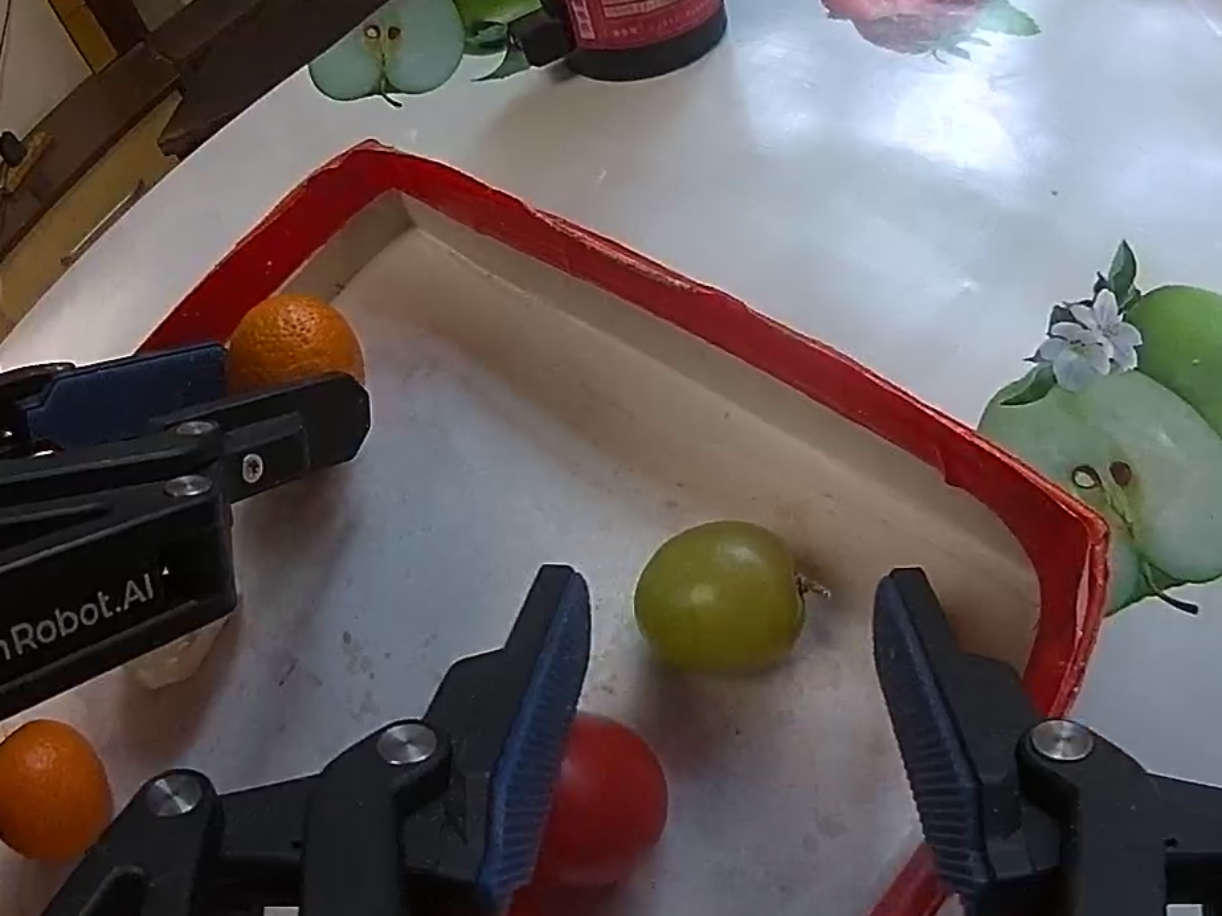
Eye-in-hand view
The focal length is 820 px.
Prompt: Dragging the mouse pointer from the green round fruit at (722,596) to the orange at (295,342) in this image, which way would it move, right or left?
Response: Left

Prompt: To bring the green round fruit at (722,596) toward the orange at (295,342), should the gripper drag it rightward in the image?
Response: No

